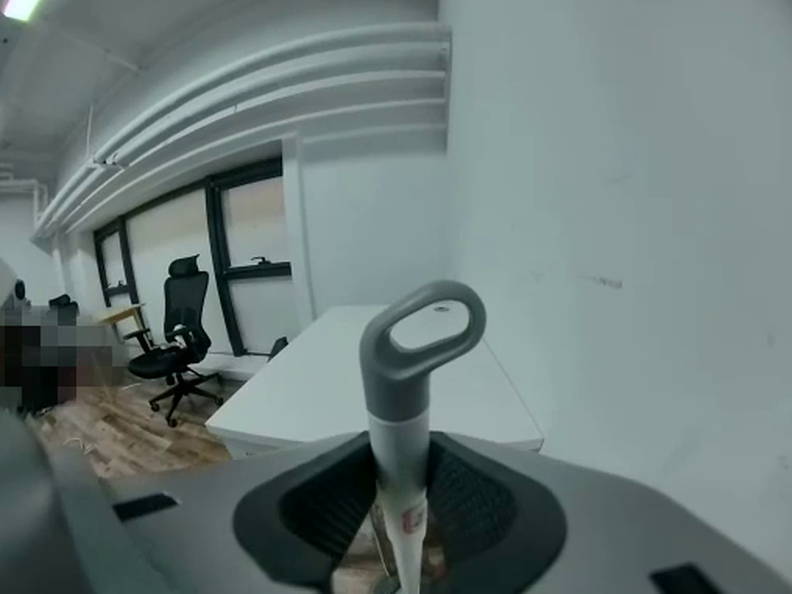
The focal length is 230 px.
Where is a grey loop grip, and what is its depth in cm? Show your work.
Position in the image: (395, 373)
Edges: (366, 406), (461, 284)
Span in pixels = sqrt((461 - 366)**2 + (406 - 284)**2) = 155 px
Actual span ~ 5.4 cm
Distance from the camera = focal length * actual span / span in pixels = 230 * 5.4 / 155 = 8.0 cm
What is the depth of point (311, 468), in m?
0.067
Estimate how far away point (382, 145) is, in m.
1.285
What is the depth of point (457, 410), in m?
0.406
